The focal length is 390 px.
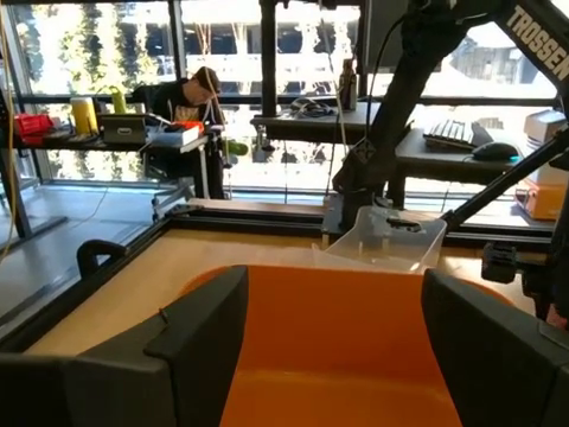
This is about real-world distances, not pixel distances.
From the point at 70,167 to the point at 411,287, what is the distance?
406.0 centimetres

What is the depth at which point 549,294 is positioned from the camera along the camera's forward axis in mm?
399

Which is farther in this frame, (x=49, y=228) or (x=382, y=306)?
(x=49, y=228)

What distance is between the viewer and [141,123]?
1.977 m

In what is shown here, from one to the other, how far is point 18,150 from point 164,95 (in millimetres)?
870

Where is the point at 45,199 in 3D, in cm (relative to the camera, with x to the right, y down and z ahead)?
(-222.0, -12.6, 361.6)

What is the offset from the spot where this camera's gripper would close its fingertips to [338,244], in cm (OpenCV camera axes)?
(6.9, 2.8, 47.4)

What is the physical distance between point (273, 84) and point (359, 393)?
989 millimetres

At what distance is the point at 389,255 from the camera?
0.615 m

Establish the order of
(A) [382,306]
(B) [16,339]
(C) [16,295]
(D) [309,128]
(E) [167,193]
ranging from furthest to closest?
(E) [167,193]
(C) [16,295]
(D) [309,128]
(B) [16,339]
(A) [382,306]

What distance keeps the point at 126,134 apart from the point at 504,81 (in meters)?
3.013

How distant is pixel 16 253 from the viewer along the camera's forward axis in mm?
2666

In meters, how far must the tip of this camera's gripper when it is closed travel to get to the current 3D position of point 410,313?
0.279

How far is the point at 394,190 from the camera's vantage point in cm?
110.1

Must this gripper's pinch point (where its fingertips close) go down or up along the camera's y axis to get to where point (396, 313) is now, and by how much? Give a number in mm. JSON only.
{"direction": "down", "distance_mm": 75}

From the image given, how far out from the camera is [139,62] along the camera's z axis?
3482mm

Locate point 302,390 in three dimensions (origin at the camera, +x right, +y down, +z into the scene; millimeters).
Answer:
(18, 174, 372)

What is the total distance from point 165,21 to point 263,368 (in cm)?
359.7

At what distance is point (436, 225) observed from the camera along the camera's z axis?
618 millimetres

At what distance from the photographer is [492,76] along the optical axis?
3181 mm

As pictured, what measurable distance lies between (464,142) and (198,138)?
152.4 cm

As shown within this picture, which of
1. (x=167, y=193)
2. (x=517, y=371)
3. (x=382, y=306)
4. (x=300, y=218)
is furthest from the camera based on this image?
(x=167, y=193)

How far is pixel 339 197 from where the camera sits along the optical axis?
785 millimetres

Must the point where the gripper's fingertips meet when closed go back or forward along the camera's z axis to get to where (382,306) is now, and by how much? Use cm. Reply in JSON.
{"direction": "forward", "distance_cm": 25.1}

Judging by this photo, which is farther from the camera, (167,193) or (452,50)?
(167,193)

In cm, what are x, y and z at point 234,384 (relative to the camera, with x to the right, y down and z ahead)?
(-5.0, 17.0, 37.8)

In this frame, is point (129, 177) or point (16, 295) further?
point (129, 177)
